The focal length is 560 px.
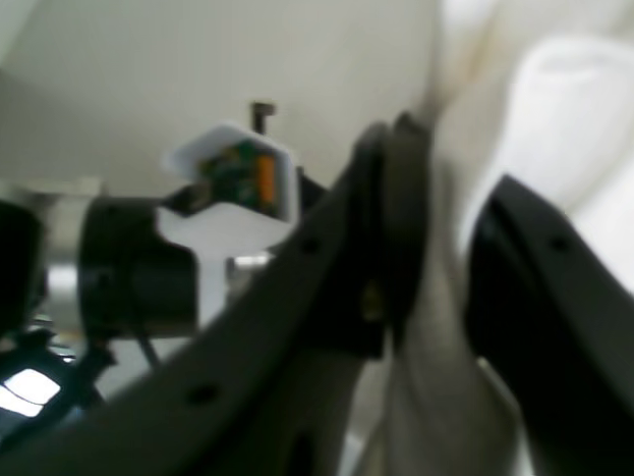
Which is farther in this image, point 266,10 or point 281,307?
point 266,10

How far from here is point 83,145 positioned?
0.59 meters

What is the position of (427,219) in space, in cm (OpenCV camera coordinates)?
(1.9, -0.3, 9.3)

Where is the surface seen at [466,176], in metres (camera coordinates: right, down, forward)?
(0.026, -0.010, 0.093)

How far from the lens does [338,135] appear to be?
1.204ft

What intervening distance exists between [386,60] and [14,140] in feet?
1.62

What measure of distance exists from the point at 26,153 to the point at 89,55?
0.397 feet

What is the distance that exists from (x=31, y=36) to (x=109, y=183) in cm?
37.2

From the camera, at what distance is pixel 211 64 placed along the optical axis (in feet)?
1.63

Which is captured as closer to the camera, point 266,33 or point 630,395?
point 630,395

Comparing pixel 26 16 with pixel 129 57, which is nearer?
pixel 129 57

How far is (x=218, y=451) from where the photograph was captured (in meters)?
0.06

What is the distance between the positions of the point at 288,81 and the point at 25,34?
52.9cm

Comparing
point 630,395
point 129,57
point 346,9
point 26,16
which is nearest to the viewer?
point 630,395

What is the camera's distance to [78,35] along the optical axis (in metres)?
0.69

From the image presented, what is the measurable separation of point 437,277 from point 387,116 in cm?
26.6

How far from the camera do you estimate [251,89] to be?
0.45 m

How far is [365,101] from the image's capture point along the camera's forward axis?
36.1cm

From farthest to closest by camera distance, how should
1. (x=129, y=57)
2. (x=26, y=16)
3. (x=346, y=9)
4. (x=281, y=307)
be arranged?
(x=26, y=16) → (x=129, y=57) → (x=346, y=9) → (x=281, y=307)

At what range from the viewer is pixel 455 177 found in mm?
94

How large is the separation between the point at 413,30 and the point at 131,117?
0.30 meters

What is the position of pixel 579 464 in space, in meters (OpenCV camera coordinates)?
(0.032, 0.028, 0.065)

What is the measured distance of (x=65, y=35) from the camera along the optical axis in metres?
0.71
